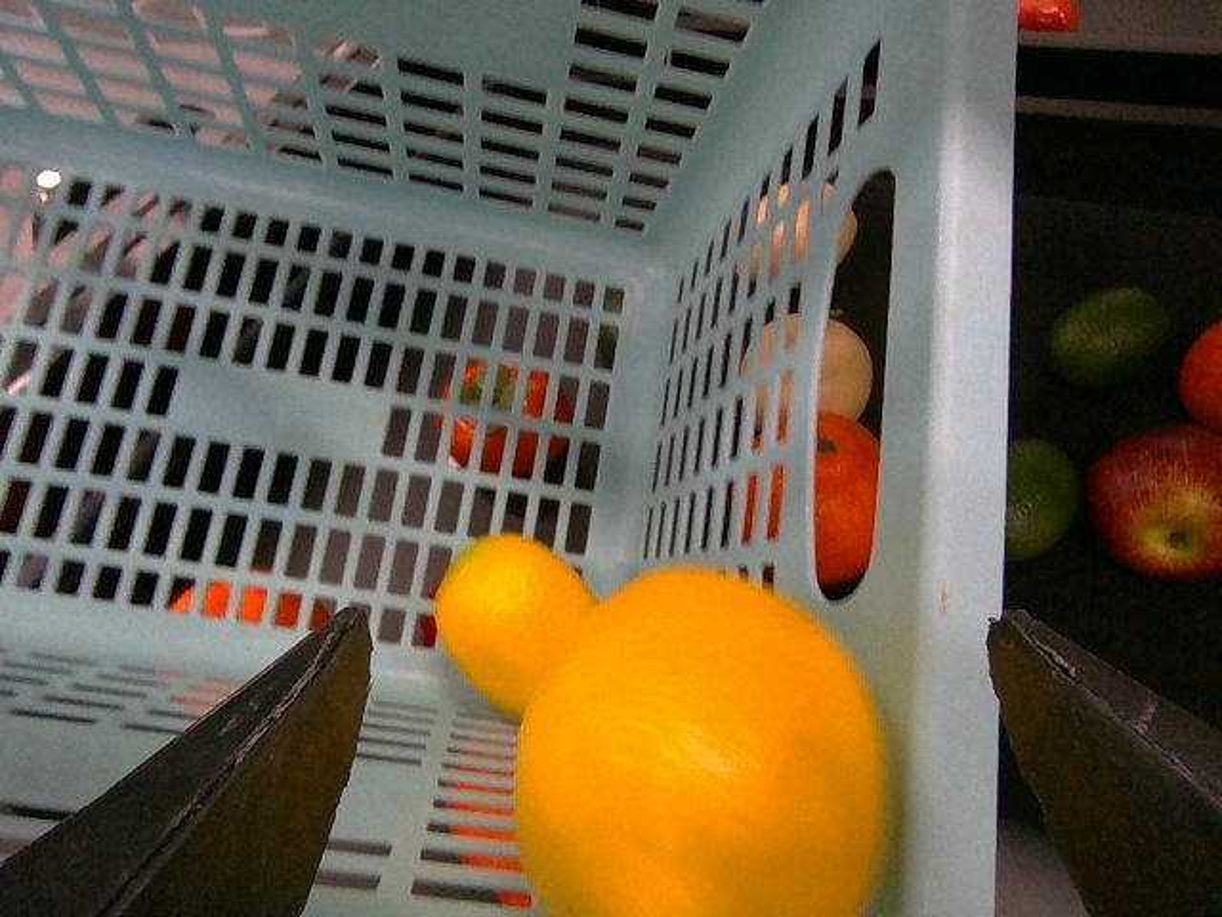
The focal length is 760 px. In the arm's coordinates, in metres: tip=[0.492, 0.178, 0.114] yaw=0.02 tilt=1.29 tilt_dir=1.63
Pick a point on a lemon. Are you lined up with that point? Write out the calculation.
Lemon: pixel (701, 753)
Going straight down, the gripper lands at: (690, 761)
Error right in the picture ≈ 0.002 m
Error up in the picture ≈ 0.001 m
Picture right, in the arm's axes = (cos(yaw), sin(yaw)) = (cos(0.02), sin(0.02)) = (1.000, 0.020)
Picture up, in the arm's axes = (-sin(yaw), cos(yaw)) = (-0.020, 1.000)
Move = error right × picture right + error up × picture up = 0.002 × (1.000, 0.020) + 0.001 × (-0.020, 1.000) = (0.002, 0.001) m
Target = tip + move = (0.492, 0.178) + (0.002, 0.001) = (0.494, 0.179) m
Distance to move = √(0.002² + 0.001²) = 0.002 m
Lined up (within 0.02 m)? 0.002 < 0.02, so yes
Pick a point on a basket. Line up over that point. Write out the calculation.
Basket: pixel (281, 211)
Going straight down, the gripper lands at: (690, 761)
Error right in the picture ≈ -0.163 m
Error up in the picture ≈ 0.258 m
Picture right, in the arm's axes = (cos(yaw), sin(yaw)) = (cos(0.02), sin(0.02)) = (1.000, 0.020)
Picture up, in the arm's axes = (-sin(yaw), cos(yaw)) = (-0.020, 1.000)
Move = error right × picture right + error up × picture up = -0.163 × (1.000, 0.020) + 0.258 × (-0.020, 1.000) = (-0.168, 0.255) m
Target = tip + move = (0.492, 0.178) + (-0.168, 0.255) = (0.324, 0.433) m
Distance to move = √((-0.168)² + 0.255²) = 0.305 m
Lined up before moving (within 0.02 m)? 0.305 ≥ 0.02, so no
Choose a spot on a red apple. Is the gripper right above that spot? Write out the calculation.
Red apple: pixel (1156, 486)
Going straight down, the gripper lands at: (690, 761)
Error right in the picture ≈ 0.262 m
Error up in the picture ≈ 0.232 m
Picture right, in the arm's axes = (cos(yaw), sin(yaw)) = (cos(0.02), sin(0.02)) = (1.000, 0.020)
Picture up, in the arm's axes = (-sin(yaw), cos(yaw)) = (-0.020, 1.000)
Move = error right × picture right + error up × picture up = 0.262 × (1.000, 0.020) + 0.232 × (-0.020, 1.000) = (0.257, 0.237) m
Target = tip + move = (0.492, 0.178) + (0.257, 0.237) = (0.749, 0.415) m
Distance to move = √(0.257² + 0.237²) = 0.350 m
Lined up (within 0.02 m)? 0.350 ≥ 0.02, so no
